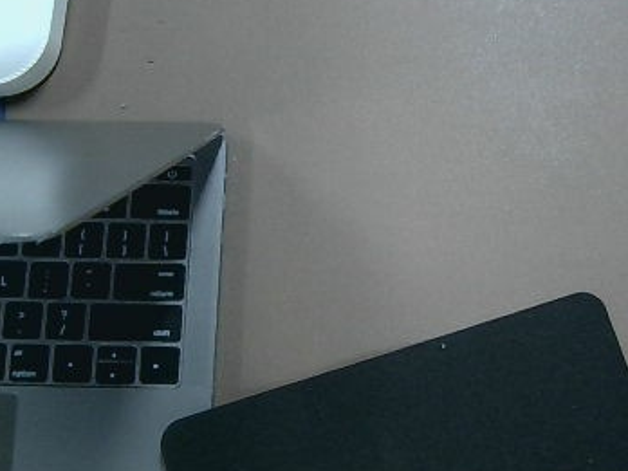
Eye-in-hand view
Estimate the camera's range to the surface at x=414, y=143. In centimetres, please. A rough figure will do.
Approximately 39 centimetres.
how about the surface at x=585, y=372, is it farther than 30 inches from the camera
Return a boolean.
False
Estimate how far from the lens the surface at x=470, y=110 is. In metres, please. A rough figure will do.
It's roughly 0.39 metres from the lens.
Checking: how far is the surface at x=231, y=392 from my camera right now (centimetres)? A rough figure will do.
That's 38 centimetres.
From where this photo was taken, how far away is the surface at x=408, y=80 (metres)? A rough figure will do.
About 0.40 metres from the camera.
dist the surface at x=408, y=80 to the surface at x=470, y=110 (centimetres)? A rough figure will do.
It comes to 3 centimetres.
